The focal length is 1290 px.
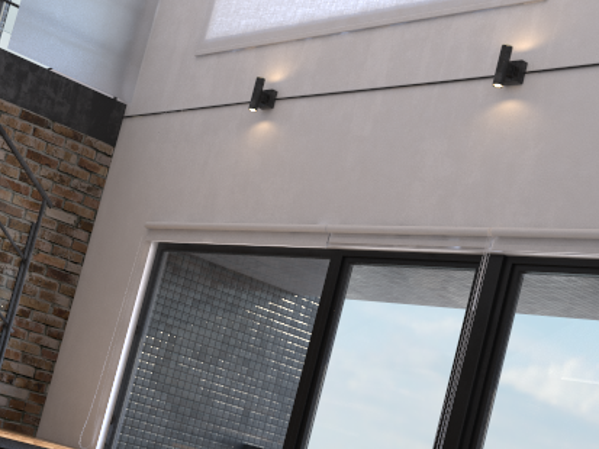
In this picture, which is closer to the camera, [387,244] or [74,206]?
[387,244]

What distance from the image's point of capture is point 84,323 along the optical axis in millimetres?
7881

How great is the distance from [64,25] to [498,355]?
3.78m

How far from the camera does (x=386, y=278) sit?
619cm

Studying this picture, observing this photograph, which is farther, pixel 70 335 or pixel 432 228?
pixel 70 335

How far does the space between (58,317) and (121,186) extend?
92cm

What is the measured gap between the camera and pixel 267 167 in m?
7.01

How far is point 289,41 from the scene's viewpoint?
723cm

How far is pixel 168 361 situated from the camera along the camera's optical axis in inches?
285

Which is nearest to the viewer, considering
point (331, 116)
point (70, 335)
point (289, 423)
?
point (289, 423)

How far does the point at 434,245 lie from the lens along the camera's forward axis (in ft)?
19.3

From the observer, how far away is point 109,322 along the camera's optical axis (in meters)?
7.68

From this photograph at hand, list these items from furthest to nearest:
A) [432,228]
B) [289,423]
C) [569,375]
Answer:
[289,423], [432,228], [569,375]

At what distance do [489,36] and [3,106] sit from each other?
3.13m

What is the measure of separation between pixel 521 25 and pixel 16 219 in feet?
8.98

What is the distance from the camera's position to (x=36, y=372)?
7.90 m

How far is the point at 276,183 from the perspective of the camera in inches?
272

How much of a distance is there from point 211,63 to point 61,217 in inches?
53.4

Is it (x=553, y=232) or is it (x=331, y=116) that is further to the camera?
(x=331, y=116)

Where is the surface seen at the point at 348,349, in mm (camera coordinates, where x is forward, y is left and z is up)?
(6220, -236, -606)

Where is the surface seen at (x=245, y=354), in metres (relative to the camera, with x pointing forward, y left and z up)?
(6.75, 0.28, -0.68)

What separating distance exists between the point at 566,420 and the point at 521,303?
586mm

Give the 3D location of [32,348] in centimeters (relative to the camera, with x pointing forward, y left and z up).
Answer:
(788, 166, -77)
